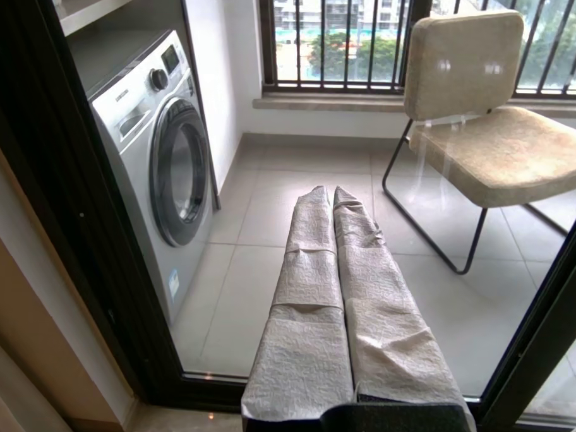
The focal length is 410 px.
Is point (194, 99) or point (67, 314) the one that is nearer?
point (67, 314)

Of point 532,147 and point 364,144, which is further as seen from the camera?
point 364,144

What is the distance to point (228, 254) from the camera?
1.679 meters

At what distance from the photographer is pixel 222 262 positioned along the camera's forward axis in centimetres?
164.5

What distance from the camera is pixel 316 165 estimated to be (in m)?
2.097

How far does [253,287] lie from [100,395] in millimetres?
665

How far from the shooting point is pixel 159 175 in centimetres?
116.4

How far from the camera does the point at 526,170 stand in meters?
1.413

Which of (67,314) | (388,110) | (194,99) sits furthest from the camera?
(388,110)

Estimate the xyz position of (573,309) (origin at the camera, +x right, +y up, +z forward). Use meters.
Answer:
(0.528, -0.173, 0.738)

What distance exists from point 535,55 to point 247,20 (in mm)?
1382

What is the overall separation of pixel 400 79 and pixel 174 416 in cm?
183.1

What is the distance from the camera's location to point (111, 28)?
51.84 inches

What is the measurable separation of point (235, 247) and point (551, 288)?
3.900 ft

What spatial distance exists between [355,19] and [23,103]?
167.5 cm

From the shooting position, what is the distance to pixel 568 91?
2043 millimetres

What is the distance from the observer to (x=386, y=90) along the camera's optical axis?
2.139m

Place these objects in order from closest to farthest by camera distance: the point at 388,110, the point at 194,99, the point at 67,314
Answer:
1. the point at 67,314
2. the point at 194,99
3. the point at 388,110

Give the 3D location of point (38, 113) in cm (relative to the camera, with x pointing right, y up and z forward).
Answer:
(-40.8, 16.8, 68.3)

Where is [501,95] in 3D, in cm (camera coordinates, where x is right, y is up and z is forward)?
(92.2, 51.7, 176.4)

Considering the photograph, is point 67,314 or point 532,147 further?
point 532,147

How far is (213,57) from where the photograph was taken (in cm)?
173.7

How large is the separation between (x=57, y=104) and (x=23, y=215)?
20.6 cm
